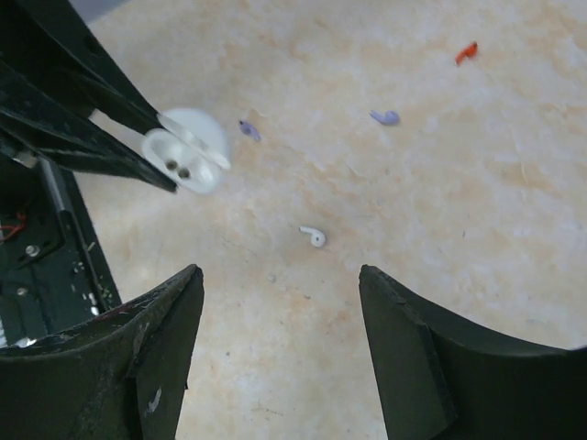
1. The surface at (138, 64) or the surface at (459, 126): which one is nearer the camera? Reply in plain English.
The closer one is the surface at (459, 126).
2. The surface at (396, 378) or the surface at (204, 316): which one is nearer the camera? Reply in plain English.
The closer one is the surface at (396, 378).
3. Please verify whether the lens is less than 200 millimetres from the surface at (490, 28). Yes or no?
no
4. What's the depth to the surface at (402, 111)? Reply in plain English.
The camera is 426 millimetres from the surface at (402, 111).
